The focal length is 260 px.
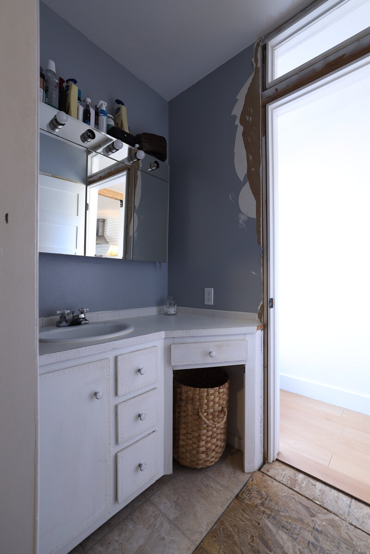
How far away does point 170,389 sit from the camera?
137cm

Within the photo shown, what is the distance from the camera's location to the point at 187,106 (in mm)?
2049

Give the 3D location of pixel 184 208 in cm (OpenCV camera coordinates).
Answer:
(-1, -52, 202)

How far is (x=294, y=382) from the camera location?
251 cm

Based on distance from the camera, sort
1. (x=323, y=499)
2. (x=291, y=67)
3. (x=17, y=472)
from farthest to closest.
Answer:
(x=291, y=67)
(x=323, y=499)
(x=17, y=472)

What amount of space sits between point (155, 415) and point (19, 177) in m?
1.20

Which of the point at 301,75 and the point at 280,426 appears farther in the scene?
the point at 280,426

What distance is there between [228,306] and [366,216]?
1414 mm

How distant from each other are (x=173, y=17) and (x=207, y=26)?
0.21m

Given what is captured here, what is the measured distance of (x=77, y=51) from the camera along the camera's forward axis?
1.57 metres

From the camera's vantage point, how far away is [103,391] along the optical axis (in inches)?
42.1

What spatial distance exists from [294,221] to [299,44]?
4.49ft

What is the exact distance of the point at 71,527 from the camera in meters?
0.97

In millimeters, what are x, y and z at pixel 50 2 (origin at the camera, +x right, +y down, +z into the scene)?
(-723, -1480, 1424)

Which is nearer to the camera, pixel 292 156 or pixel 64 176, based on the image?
pixel 64 176

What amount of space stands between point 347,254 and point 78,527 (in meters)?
2.44

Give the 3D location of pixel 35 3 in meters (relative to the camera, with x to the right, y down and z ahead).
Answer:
(-0.27, -0.50, 0.48)

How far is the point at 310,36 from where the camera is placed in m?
1.49

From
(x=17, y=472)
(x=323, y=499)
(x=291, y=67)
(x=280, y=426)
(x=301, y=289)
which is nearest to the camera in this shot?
(x=17, y=472)

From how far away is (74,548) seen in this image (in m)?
1.04

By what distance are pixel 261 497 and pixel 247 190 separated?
1657 millimetres

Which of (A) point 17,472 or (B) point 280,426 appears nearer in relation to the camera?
(A) point 17,472

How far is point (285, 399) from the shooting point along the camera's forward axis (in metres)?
2.38
